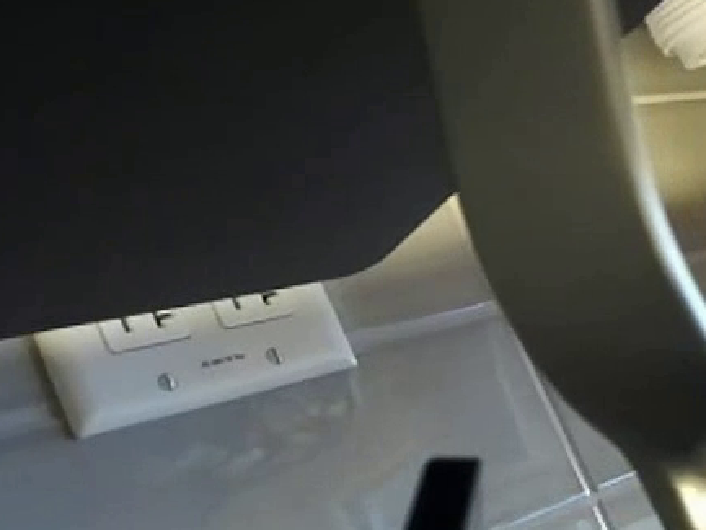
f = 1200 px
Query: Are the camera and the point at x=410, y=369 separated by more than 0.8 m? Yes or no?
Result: No
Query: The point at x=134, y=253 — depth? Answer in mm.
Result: Around 294 mm
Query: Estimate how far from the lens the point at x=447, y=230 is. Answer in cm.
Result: Around 55.8 cm
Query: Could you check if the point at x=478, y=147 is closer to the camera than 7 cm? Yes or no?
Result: No
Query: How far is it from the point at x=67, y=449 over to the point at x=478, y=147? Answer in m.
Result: Around 0.303 m
